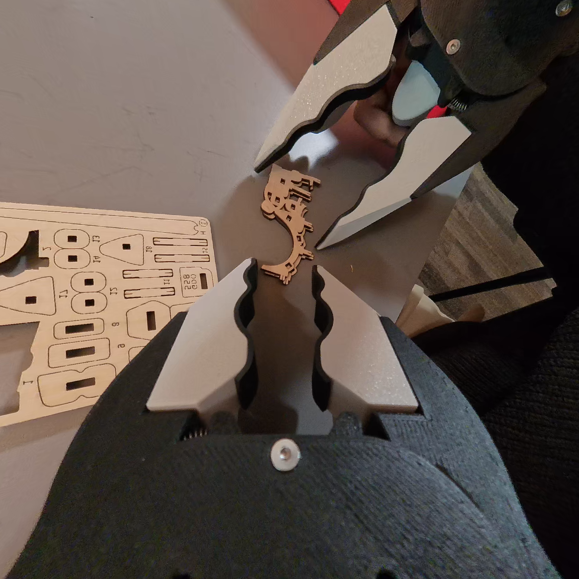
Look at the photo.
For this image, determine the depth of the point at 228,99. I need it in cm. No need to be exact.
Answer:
It's roughly 18 cm from the lens.
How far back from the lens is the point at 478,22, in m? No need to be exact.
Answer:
It's about 0.11 m away.
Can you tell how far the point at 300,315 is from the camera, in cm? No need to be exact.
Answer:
Close to 16 cm.
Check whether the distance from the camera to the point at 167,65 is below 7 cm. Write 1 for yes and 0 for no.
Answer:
0
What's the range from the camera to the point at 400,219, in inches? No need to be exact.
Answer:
It's roughly 9 in from the lens.
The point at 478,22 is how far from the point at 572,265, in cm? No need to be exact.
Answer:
Best guess: 25 cm.
